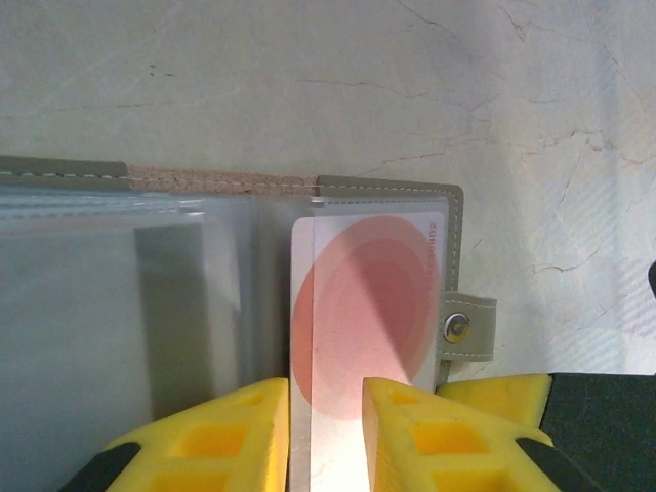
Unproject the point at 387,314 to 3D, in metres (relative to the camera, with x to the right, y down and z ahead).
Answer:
(0.018, 0.019, 0.112)

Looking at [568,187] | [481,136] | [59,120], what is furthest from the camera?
[568,187]

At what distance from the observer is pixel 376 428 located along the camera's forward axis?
74mm

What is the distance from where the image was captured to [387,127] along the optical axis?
0.12 meters

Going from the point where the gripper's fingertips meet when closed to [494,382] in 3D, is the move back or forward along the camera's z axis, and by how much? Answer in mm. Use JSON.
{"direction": "forward", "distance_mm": 27}

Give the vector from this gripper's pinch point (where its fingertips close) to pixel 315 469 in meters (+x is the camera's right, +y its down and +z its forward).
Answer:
(-0.003, 0.022, 0.011)

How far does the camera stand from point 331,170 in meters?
0.11

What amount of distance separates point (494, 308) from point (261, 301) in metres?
0.09

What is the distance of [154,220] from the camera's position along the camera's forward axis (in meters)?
0.08

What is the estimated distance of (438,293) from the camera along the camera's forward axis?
12.3 cm

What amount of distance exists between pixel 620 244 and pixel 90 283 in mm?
284

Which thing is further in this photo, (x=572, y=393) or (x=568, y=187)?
(x=568, y=187)

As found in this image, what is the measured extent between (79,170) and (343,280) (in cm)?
6.2

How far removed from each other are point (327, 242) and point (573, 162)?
167 millimetres

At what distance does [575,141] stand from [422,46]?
0.12m

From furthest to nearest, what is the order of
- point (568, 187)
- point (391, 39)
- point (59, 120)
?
point (568, 187), point (391, 39), point (59, 120)

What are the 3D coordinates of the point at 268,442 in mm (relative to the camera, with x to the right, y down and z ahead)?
(-9, 31, 64)

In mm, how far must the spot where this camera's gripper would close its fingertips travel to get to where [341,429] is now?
20

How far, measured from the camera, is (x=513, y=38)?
0.16 meters

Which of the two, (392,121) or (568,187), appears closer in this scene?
(392,121)

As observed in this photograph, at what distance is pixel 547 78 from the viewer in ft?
0.60

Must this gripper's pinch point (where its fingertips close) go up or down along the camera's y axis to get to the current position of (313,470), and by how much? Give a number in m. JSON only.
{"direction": "down", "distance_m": 0.022}

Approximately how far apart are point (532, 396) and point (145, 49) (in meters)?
0.13

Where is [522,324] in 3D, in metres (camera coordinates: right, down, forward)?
(0.088, 0.034, 0.177)

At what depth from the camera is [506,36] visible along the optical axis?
160 millimetres

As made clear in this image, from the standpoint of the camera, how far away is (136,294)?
0.269 ft
